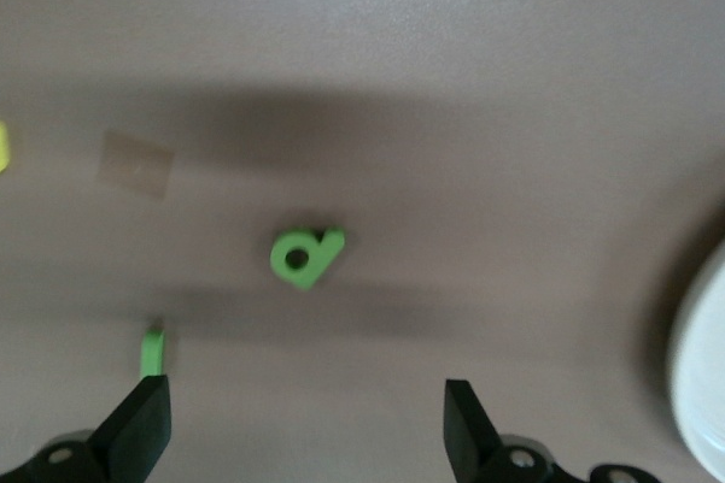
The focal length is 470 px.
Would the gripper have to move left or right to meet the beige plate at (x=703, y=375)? Right, as far as I can tell.
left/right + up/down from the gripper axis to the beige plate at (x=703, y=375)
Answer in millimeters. The gripper should go 190 mm to the right and 25 mm down.
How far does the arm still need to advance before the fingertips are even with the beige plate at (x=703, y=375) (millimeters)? 61 mm more.
